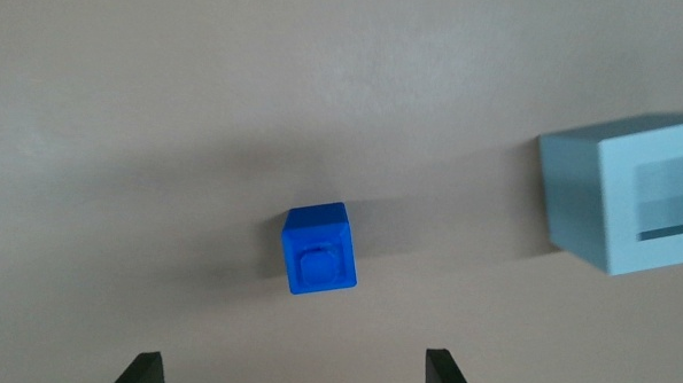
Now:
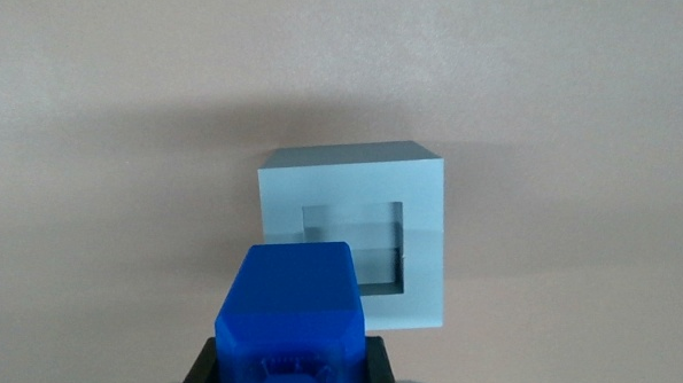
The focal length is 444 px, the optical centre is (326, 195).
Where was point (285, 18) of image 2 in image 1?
[541, 28]
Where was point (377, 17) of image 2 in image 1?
[615, 17]
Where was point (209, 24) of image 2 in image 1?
[480, 40]
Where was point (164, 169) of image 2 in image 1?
[444, 164]
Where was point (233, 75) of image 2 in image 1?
[500, 78]
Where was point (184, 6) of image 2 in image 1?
[459, 28]
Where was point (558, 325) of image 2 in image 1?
out of view
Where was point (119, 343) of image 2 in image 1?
[404, 321]
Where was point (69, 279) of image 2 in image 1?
[362, 270]
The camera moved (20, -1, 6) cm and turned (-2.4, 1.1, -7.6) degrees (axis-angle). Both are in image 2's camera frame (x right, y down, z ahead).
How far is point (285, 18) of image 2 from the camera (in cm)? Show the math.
Same point in image 1: (541, 28)
Lens distortion: small
With the camera's turn undone = (541, 28) rotated by (2.4, -1.1, 7.6) degrees = (555, 38)
Parallax in x = 555 - 285 = 270 px
Pixels from centre = 555 - 326 = 229 px
Depth = (focal length * move right - pixels from centre * move ahead) / parallax = (444 * 20 - 229 * 6) / 270 = (8880 - 1374) / 270 = 7506 / 270 = 27.8 cm
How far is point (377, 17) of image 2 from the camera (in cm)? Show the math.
Same point in image 1: (615, 17)
Lens distortion: small
With the camera's turn undone = (615, 17) rotated by (2.4, -1.1, 7.6) degrees = (630, 37)
Parallax in x = 630 - 377 = 253 px
Pixels from centre = 630 - 326 = 304 px
Depth = (focal length * move right - pixels from centre * move ahead) / parallax = (444 * 20 - 304 * 6) / 253 = (8880 - 1824) / 253 = 7056 / 253 = 27.9 cm
